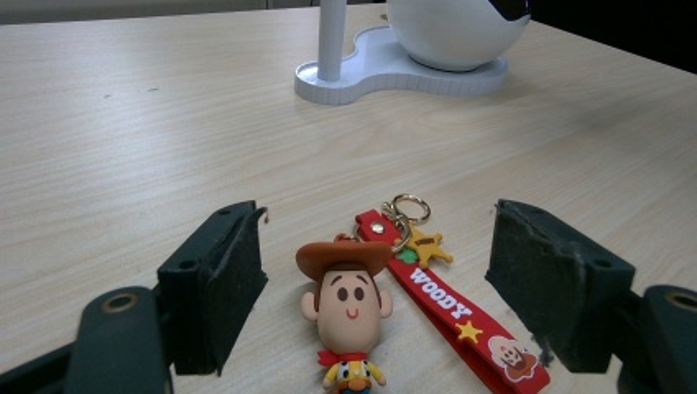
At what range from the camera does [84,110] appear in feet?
0.830

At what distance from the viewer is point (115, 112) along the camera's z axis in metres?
0.256

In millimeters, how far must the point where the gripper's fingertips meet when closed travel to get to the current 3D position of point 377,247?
30

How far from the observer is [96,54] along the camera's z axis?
325mm

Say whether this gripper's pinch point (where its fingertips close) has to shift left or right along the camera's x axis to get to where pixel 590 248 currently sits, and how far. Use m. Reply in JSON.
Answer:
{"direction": "right", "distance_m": 0.039}

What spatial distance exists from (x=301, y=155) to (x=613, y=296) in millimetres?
196

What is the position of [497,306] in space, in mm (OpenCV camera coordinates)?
(68, 50, 163)

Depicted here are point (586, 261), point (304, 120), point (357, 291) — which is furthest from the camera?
point (304, 120)

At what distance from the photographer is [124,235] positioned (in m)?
0.172

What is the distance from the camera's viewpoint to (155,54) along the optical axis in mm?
339

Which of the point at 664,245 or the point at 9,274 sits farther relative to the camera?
the point at 664,245

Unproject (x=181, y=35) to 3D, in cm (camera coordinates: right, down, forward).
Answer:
(-18.2, -17.6, 38.5)

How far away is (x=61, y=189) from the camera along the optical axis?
0.192 m

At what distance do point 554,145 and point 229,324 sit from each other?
0.289 meters

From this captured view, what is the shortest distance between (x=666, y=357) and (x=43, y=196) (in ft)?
0.817

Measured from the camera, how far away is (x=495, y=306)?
0.535 ft

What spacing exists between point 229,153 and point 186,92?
0.096 meters

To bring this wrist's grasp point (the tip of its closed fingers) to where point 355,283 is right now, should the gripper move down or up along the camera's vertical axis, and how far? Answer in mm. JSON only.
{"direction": "down", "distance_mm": 26}

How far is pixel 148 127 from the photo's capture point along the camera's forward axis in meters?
0.246

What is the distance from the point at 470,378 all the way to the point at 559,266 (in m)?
0.085

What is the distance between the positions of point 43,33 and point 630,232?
1.721 ft

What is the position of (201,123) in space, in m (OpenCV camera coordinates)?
(-0.106, -0.052, 0.254)

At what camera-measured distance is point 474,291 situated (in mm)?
168

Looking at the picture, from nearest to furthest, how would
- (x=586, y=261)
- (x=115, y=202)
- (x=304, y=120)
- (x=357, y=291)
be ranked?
(x=586, y=261) → (x=357, y=291) → (x=115, y=202) → (x=304, y=120)

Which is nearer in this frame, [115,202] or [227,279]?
[227,279]

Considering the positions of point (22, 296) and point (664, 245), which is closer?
point (22, 296)

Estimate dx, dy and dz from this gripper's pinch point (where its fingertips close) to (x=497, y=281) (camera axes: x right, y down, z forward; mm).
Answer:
(30, 15, -18)
